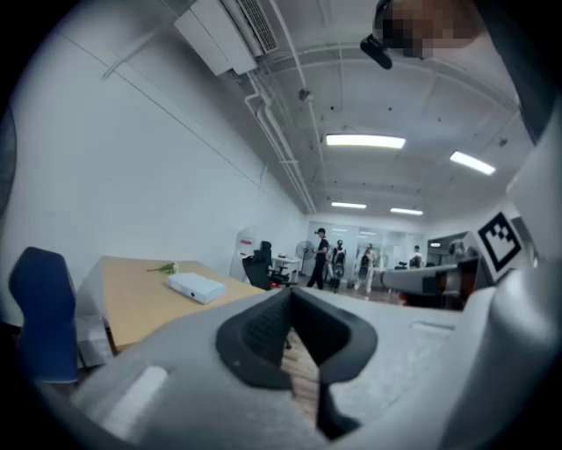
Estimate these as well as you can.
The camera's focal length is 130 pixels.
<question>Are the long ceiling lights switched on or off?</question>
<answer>Switched on</answer>
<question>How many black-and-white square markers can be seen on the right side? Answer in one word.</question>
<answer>One</answer>
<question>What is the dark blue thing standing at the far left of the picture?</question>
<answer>A chair</answer>
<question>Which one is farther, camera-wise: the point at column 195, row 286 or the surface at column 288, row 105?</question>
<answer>the surface at column 288, row 105</answer>
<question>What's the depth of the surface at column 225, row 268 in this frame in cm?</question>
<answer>~198 cm</answer>
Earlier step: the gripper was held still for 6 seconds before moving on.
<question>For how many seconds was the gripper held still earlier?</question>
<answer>It was held still for 6 seconds.</answer>
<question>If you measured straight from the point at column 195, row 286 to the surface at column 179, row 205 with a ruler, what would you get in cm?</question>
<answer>~101 cm</answer>
